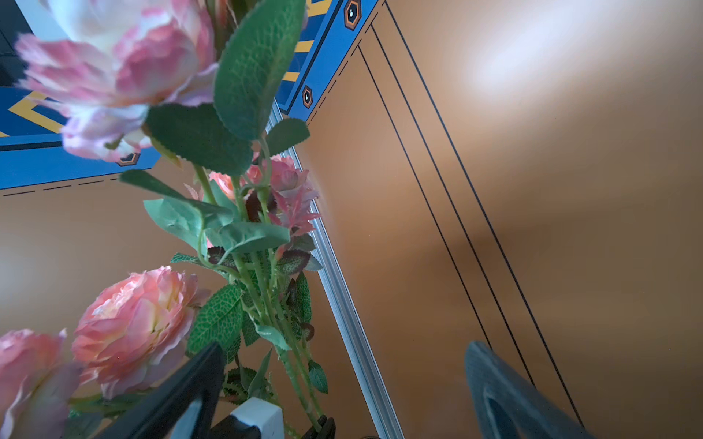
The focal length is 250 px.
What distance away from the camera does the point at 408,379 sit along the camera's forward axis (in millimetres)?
527

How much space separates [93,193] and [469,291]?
68.4 cm

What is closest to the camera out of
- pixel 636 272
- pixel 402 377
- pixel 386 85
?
pixel 636 272

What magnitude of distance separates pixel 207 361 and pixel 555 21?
358 mm

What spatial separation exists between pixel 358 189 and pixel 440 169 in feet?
0.622

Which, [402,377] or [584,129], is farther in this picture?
[402,377]

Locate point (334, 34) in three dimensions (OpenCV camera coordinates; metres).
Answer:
(-0.017, -0.312, 0.457)

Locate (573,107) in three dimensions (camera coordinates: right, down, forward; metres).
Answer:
(0.219, -0.094, 0.234)

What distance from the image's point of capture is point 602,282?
247 mm

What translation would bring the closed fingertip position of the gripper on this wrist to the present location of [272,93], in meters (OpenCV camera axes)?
(-0.031, -0.098, 0.008)

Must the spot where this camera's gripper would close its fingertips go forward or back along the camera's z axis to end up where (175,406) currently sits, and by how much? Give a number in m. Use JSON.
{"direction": "back", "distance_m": 0.025}

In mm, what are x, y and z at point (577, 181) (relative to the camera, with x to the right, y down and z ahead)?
(232, -30, 244)

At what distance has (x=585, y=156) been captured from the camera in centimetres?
23.5

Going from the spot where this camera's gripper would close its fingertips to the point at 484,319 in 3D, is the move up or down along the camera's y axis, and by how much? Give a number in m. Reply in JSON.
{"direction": "down", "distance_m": 0.092}

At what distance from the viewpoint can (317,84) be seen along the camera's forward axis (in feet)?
1.753

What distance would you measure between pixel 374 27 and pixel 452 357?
51.9 centimetres

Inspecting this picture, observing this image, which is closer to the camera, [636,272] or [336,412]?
[636,272]

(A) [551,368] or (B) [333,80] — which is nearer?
(A) [551,368]

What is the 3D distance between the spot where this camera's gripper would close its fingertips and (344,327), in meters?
0.566

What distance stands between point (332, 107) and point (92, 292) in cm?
54.0

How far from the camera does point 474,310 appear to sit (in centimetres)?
36.6

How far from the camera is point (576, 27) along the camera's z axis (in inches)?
8.69

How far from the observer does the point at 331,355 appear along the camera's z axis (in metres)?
0.597

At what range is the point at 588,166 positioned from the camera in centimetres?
23.5

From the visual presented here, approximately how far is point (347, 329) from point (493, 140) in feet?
1.661

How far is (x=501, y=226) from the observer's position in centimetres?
30.9

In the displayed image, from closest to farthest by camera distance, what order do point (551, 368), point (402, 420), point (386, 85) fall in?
point (551, 368)
point (386, 85)
point (402, 420)
